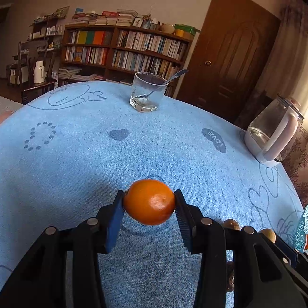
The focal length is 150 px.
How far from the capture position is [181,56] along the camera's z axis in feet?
4.07

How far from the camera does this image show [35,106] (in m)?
0.21

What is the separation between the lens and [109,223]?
0.247ft

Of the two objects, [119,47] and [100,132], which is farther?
[119,47]

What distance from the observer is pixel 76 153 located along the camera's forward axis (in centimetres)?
17.5

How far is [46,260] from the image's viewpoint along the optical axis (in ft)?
0.13

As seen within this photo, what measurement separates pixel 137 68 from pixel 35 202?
163.8cm

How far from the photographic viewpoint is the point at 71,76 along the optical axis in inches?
59.95

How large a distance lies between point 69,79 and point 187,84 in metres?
1.53

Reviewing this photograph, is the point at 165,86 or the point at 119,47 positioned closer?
the point at 165,86

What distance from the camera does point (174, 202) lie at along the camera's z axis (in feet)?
0.35

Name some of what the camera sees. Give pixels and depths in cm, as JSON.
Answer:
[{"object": "round table", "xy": [80, 154], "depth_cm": 17.7}, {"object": "spoon", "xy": [178, 74], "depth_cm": 24.0}, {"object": "orange tangerine", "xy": [149, 201], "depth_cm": 9.7}]

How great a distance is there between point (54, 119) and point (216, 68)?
1.72m

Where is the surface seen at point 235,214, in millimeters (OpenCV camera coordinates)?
(125, 91, 183)

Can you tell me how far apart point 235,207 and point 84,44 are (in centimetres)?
206.7

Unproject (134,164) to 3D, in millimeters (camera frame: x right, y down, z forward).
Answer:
(-26, 14, 194)

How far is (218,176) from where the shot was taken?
22.7cm

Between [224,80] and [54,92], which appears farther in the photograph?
[224,80]
